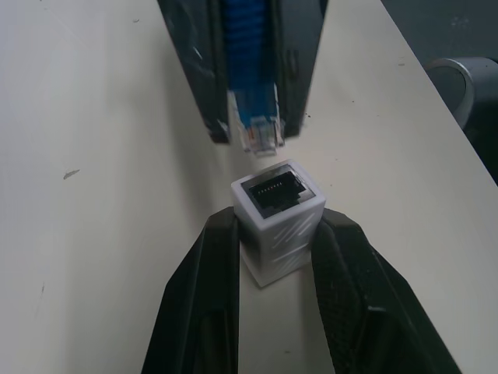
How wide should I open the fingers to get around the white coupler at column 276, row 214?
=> roughly 23 mm
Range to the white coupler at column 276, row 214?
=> roughly 77 mm
